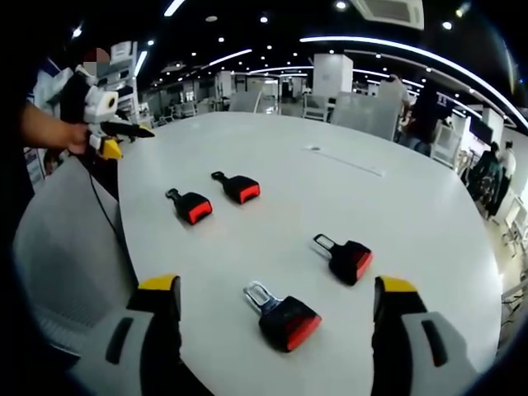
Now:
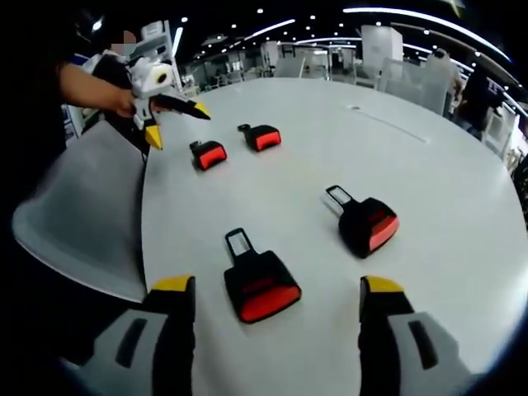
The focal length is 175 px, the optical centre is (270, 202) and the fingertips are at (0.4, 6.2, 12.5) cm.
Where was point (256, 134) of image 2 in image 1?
[238, 187]
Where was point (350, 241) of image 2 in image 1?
[340, 275]
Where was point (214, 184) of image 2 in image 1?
[208, 241]
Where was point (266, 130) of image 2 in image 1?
[245, 183]
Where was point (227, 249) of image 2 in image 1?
[249, 301]
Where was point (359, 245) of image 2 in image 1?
[349, 277]
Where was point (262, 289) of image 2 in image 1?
[296, 324]
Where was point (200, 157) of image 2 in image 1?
[188, 212]
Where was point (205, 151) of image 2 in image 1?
[190, 205]
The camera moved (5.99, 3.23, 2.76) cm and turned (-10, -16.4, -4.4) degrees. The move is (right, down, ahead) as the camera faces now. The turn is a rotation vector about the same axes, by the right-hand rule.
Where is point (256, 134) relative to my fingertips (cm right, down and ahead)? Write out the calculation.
Same point in image 1: (238, 187)
Lens distortion: small
Corrected for the turn = (238, 187) rotated by (10, 16.4, 4.4) degrees = (291, 155)
Shift in x = 291 − 256 = 35 px
Pixels from centre = 291 − 270 = 21 px
Depth = (focal length × move right − pixels from centre × move ahead) ÷ shift = (175 × 5.99 − 21 × 2.76) ÷ 35 = (1048.25 − 57.96) ÷ 35 = 990.29 ÷ 35 = 28.3 cm
Right of the camera ≈ -2.3 cm
Down from the camera ≈ -11.7 cm
Offset = (right, down, depth) − fingertips = (-2.3, -11.7, 28.3) − (0.4, 6.2, 12.5) = (-2.7, -17.9, 15.8) cm
If I closed now, would that point be between the fingertips? no
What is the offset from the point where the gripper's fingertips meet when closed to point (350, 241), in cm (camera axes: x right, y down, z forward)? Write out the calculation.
Same point in image 1: (340, 275)
Lens distortion: too large to triangulate
Estimated depth ≈ 14.8 cm
Right of the camera ≈ 7.4 cm
Down from the camera ≈ 3.6 cm
Offset = (right, down, depth) − fingertips = (7.4, 3.6, 14.8) − (0.4, 6.2, 12.5) = (7.0, -2.6, 2.3) cm
If I closed now, would that point be between the fingertips? no
